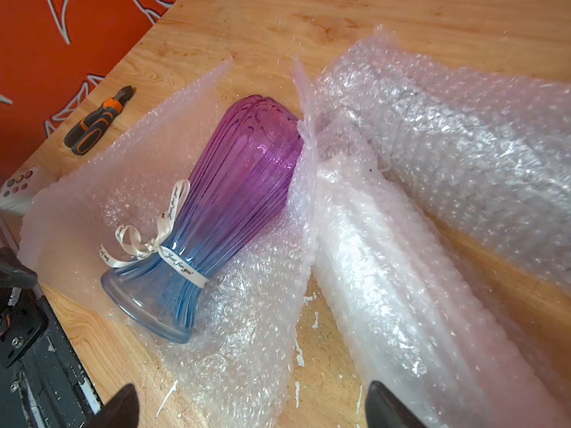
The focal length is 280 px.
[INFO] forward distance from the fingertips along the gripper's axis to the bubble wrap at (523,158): 4 in.
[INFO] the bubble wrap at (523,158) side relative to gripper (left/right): Right.
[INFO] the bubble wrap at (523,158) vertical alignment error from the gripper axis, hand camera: 2 in up.
